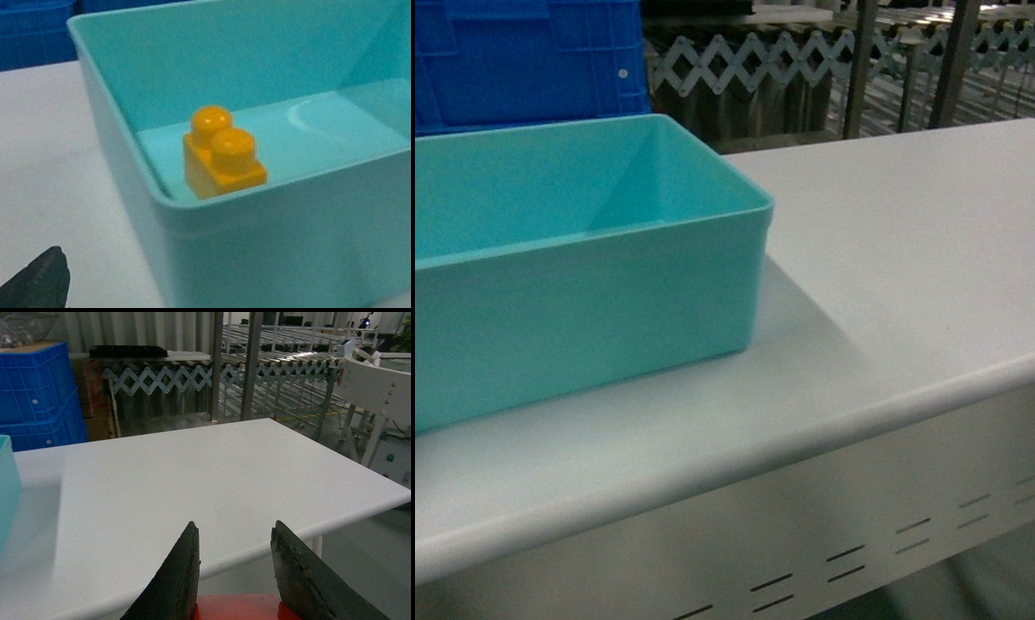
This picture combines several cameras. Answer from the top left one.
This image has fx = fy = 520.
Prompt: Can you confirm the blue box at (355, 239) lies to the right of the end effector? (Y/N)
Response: Y

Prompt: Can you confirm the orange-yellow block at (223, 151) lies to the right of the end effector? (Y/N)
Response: N

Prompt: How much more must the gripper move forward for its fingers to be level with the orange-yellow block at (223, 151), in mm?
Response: 165

